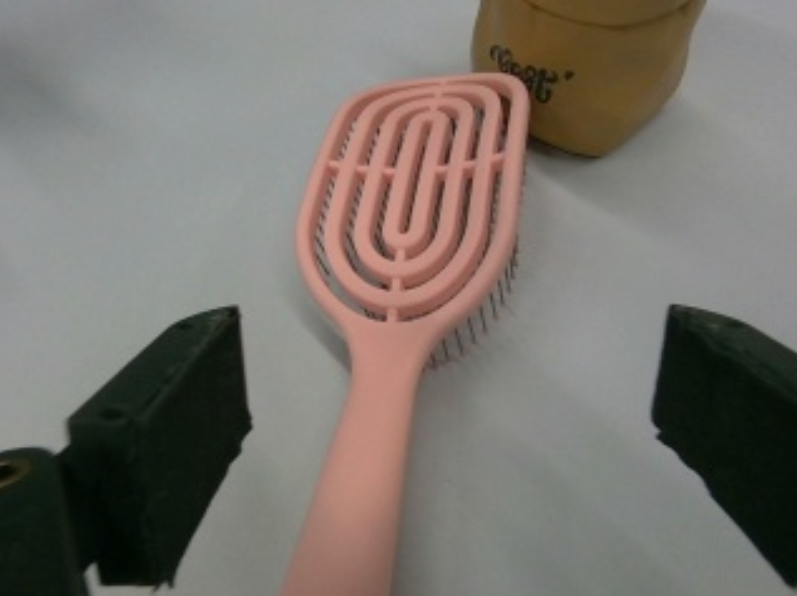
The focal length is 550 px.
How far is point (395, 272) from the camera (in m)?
0.17
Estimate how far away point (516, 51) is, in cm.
19.8
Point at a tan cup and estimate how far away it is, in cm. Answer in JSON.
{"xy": [594, 54], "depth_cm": 18.2}
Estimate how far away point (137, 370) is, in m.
0.08
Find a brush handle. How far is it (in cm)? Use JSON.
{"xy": [340, 572], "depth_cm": 12.1}
